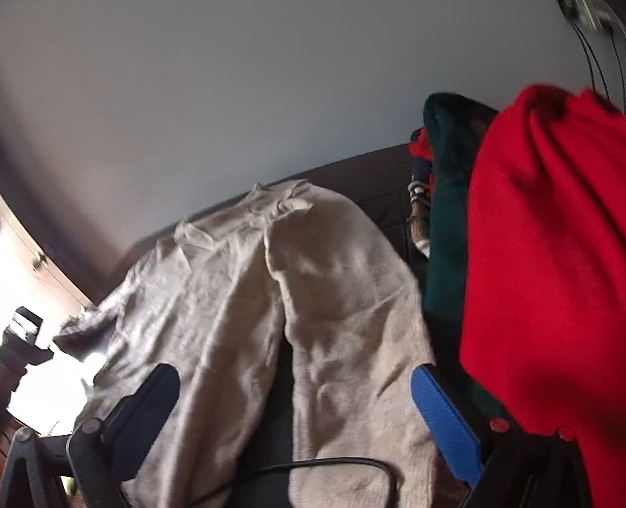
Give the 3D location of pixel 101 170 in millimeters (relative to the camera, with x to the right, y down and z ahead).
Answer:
(-675, -297, 708)

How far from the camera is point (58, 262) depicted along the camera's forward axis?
0.941 metres

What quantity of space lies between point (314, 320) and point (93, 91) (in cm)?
86.7

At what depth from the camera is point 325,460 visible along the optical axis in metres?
0.148

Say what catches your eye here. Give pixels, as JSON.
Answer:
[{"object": "trousers", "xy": [256, 321]}, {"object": "cable", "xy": [310, 463]}]

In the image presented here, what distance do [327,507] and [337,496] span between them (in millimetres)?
10

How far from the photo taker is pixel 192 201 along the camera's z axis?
0.761 m

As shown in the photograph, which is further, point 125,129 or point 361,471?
point 125,129

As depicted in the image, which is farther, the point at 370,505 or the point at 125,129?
the point at 125,129

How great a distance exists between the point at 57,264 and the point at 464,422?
4.981 ft

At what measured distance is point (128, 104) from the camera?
56.4 centimetres

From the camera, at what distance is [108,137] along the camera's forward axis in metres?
0.631

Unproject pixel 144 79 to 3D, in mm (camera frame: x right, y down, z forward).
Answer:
(-406, -455, 518)

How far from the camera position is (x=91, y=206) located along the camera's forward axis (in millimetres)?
809

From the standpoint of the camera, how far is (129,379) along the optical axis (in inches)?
13.56

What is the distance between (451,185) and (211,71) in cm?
54.6

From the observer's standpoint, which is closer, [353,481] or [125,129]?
[353,481]

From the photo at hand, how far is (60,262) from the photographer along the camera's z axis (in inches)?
37.50
